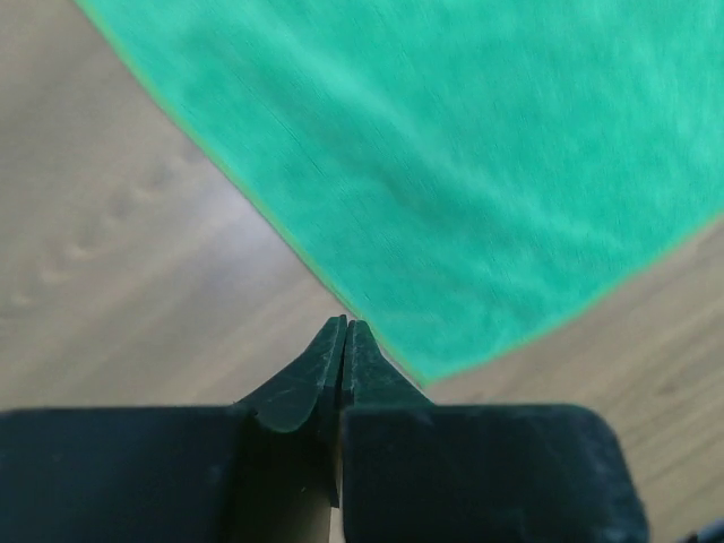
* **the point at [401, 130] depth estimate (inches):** 9.0
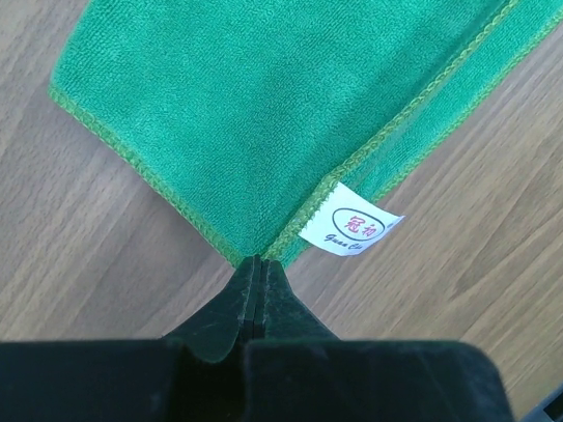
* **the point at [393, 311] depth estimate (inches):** 8.8
